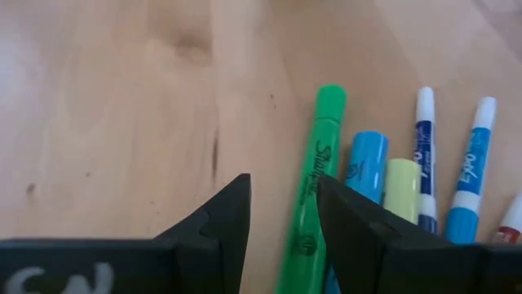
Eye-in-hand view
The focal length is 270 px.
Q: Work out how far the gripper fingertips are from the green marker seen at (302, 274).
A: 110 mm
B: 60 mm
C: 32 mm
A: C
Q: How far forward of the tool tip is the blue marker seen at (462, 216), along the tool axis (mm)?
A: 14 mm.
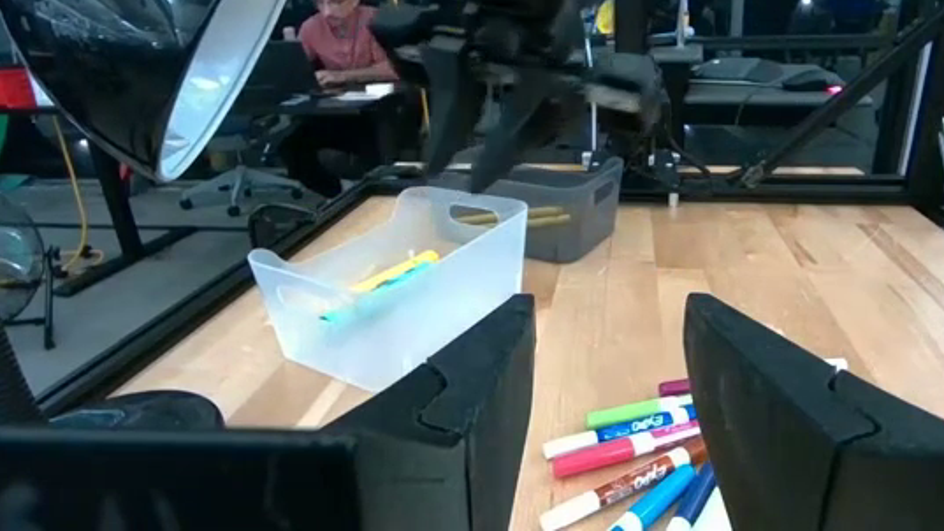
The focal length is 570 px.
Q: Work out how far the gripper fingertips are from the green marker.
A: 412 mm
B: 264 mm
A: B
